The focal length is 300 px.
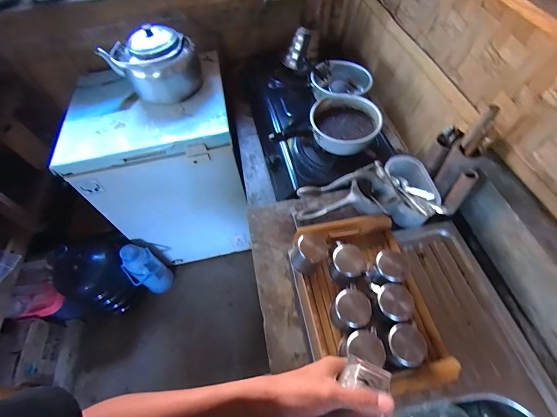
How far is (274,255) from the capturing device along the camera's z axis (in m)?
0.677

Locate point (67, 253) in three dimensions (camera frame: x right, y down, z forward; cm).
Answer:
(-87.7, 18.7, 122.5)

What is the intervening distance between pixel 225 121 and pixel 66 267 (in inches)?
37.40

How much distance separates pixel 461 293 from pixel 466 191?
0.217 metres

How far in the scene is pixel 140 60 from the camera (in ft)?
3.120

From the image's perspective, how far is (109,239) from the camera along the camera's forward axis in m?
1.341

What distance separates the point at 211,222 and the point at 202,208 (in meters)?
0.109

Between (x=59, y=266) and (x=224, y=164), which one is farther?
(x=59, y=266)

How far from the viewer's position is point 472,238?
26.98 inches

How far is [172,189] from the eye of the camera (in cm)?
120.0

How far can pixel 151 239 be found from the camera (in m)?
1.423

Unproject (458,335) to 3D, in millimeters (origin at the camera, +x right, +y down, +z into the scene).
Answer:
(351, 247, 575)

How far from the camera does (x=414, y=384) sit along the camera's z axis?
19.55 inches

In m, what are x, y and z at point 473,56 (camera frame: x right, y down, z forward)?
(0.478, -0.375, 0.726)

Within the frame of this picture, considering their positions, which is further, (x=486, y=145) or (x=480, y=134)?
(x=486, y=145)

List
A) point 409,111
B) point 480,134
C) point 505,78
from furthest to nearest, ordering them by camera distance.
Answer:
point 409,111, point 505,78, point 480,134

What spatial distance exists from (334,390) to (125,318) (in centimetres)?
145.5

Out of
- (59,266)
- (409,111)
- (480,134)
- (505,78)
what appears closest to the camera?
(480,134)

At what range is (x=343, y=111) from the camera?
887 mm

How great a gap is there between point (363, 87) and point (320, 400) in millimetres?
912

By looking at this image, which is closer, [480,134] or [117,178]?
[480,134]

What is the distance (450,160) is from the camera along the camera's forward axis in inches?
25.47

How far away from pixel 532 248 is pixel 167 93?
1083 millimetres
